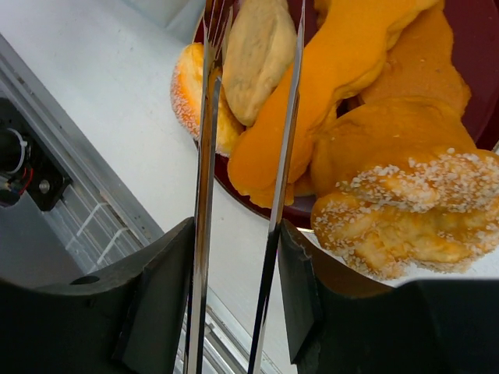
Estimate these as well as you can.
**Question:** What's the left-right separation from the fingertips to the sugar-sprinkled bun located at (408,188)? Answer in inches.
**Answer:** Right: 3.5 inches

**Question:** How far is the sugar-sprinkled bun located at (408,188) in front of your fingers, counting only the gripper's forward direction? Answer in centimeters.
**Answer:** 2.1 centimeters

